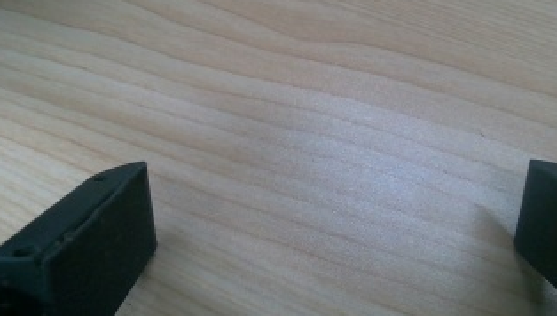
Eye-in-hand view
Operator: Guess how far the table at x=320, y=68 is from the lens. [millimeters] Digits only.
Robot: 140
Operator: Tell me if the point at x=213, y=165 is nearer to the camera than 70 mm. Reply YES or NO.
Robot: NO
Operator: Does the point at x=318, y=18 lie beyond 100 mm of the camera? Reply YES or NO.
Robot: YES
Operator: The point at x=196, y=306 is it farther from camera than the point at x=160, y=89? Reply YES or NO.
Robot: NO
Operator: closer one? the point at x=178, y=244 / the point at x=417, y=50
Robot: point at x=178, y=244
